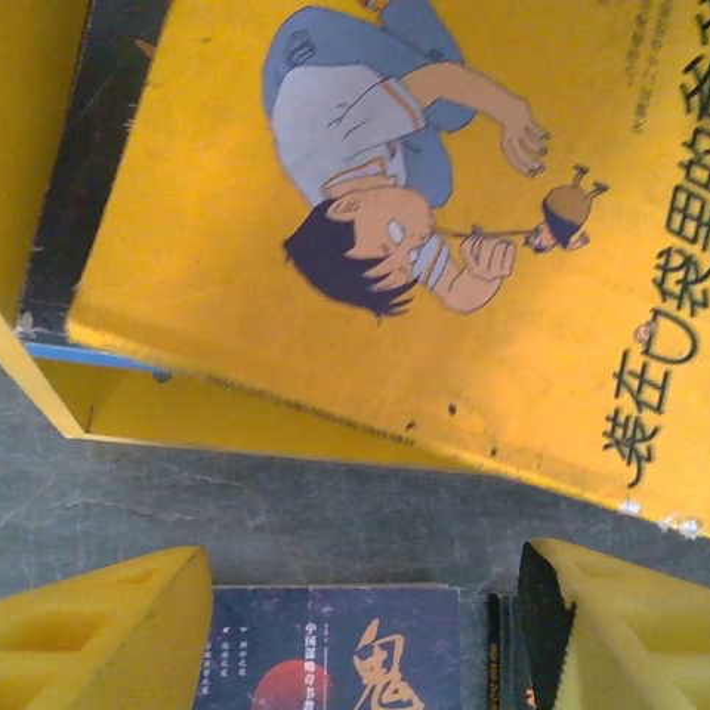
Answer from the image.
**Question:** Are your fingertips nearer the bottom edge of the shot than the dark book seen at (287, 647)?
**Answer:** No.

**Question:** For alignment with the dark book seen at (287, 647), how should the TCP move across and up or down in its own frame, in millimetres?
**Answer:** Left: 37 mm; down: 173 mm.

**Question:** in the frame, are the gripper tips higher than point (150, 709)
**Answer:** Yes.

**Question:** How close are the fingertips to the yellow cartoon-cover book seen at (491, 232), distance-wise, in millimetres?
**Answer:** 88 mm.

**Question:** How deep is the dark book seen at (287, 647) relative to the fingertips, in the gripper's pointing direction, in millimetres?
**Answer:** 119 mm.

